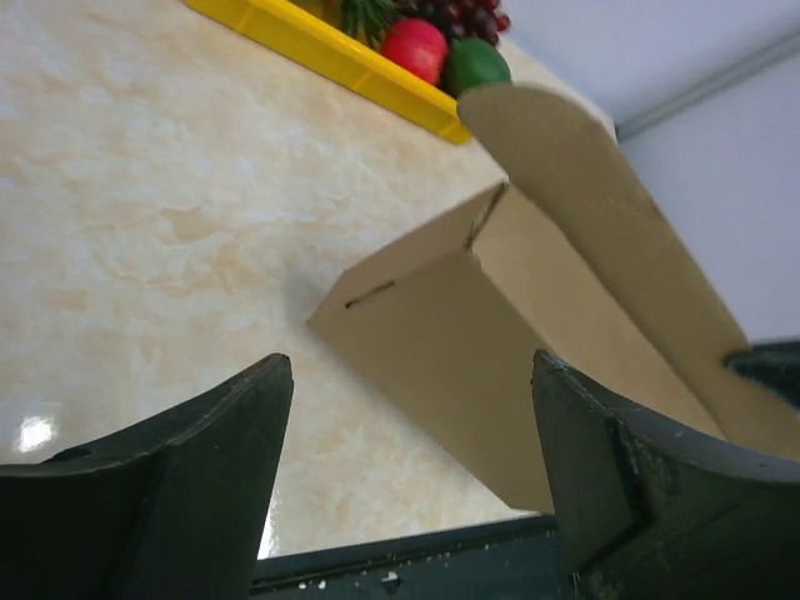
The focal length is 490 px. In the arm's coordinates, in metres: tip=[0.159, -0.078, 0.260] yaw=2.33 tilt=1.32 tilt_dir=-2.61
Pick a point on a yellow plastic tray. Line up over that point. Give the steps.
Yellow plastic tray: pixel (288, 28)
Spot straight below the gripper: (175, 430)
Gap right in the image ≈ 0.026 m
Gap up in the image ≈ 0.348 m
Image right, in the arm's axes = (cos(yaw), sin(yaw)) = (cos(2.33), sin(2.33)) = (-0.688, 0.725)
Image up, in the arm's axes = (-sin(yaw), cos(yaw)) = (-0.725, -0.688)
Move = gap right · image right + gap up · image up = 0.026 · (-0.688, 0.725) + 0.348 · (-0.725, -0.688) = (-0.270, -0.221) m
New position = tip + move = (0.159, -0.078) + (-0.270, -0.221) = (-0.111, -0.299) m
Length of the move = √((-0.270)² + (-0.221)²) = 0.349 m
Already lined up (within 0.02 m)? 0.349 ≥ 0.02, so no
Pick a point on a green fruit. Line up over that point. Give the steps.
Green fruit: pixel (476, 63)
Spot straight below the gripper: (175, 430)
Gap right in the image ≈ 0.206 m
Gap up in the image ≈ 0.375 m
Image right, in the arm's axes = (cos(yaw), sin(yaw)) = (cos(2.33), sin(2.33)) = (-0.688, 0.725)
Image up, in the arm's axes = (-sin(yaw), cos(yaw)) = (-0.725, -0.688)
Move = gap right · image right + gap up · image up = 0.206 · (-0.688, 0.725) + 0.375 · (-0.725, -0.688) = (-0.414, -0.109) m
New position = tip + move = (0.159, -0.078) + (-0.414, -0.109) = (-0.255, -0.187) m
Length of the move = √((-0.414)² + (-0.109)²) = 0.428 m
Already lined up (within 0.02 m)? 0.428 ≥ 0.02, so no
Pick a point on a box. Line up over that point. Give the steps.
Box: pixel (563, 261)
Spot straight below the gripper: (175, 430)
Gap right in the image ≈ 0.136 m
Gap up in the image ≈ 0.085 m
Image right, in the arm's axes = (cos(yaw), sin(yaw)) = (cos(2.33), sin(2.33)) = (-0.688, 0.725)
Image up, in the arm's axes = (-sin(yaw), cos(yaw)) = (-0.725, -0.688)
Move = gap right · image right + gap up · image up = 0.136 · (-0.688, 0.725) + 0.085 · (-0.725, -0.688) = (-0.155, 0.040) m
New position = tip + move = (0.159, -0.078) + (-0.155, 0.040) = (0.004, -0.038) m
Length of the move = √((-0.155)² + 0.040²) = 0.160 m
Already lined up (within 0.02 m)? 0.160 ≥ 0.02, so no
